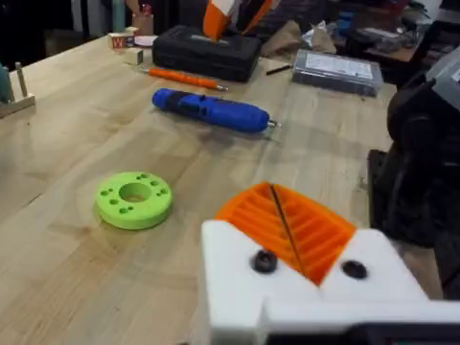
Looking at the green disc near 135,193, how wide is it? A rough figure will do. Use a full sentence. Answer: The estimated width of the green disc near 135,193 is 9 centimeters.
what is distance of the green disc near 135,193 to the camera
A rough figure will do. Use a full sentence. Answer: The green disc near 135,193 has a depth from the camera of 43 centimeters.
